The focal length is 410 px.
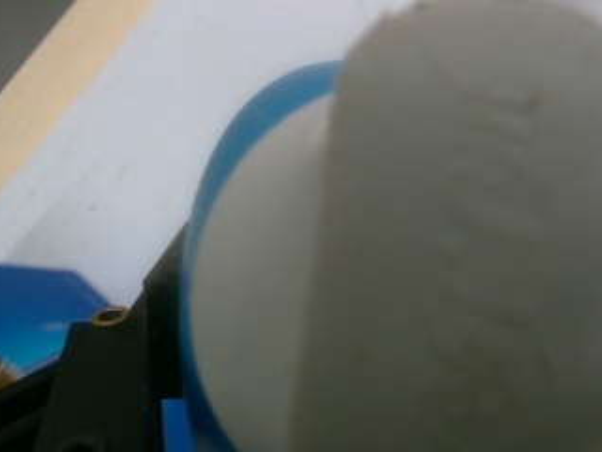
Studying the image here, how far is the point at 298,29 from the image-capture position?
15.95 inches

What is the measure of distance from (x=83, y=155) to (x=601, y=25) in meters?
0.512

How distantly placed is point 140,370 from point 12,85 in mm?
511

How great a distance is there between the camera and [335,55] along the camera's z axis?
1.308 ft

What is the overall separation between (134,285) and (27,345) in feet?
0.468

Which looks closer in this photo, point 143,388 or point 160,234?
point 143,388

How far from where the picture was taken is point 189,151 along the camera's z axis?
0.398 meters

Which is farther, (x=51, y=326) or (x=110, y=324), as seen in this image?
(x=51, y=326)

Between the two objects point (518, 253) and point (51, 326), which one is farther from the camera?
point (51, 326)

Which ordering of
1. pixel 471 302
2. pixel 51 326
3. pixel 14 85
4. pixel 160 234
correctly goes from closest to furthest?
pixel 471 302, pixel 51 326, pixel 160 234, pixel 14 85

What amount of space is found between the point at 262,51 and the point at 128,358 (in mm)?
390

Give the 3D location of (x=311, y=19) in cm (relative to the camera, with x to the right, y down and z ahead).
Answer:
(1.0, -20.5, 40.5)

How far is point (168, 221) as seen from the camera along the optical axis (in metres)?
0.391

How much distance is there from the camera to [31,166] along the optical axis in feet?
1.351

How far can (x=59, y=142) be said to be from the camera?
1.353 ft

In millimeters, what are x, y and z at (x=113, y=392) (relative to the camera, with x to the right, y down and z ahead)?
(-28, 25, 61)

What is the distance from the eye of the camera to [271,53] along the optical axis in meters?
0.404

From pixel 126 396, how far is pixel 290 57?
1.286ft

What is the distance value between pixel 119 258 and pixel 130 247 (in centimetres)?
1.5

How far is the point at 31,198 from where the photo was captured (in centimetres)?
40.7

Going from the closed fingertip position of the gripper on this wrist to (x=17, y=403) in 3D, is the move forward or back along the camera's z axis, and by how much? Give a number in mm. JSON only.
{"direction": "back", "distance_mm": 45}

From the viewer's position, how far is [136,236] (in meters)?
0.392

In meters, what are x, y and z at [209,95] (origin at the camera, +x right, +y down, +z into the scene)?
(-0.091, -0.130, 0.404)

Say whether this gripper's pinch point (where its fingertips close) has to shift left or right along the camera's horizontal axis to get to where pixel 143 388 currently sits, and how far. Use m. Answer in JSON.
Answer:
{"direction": "left", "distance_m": 0.032}

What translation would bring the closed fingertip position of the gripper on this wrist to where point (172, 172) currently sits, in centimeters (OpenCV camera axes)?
(-13.4, -6.0, 28.4)

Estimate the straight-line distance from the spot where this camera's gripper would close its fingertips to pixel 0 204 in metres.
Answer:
0.432

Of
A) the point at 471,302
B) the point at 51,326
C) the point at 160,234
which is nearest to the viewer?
the point at 471,302
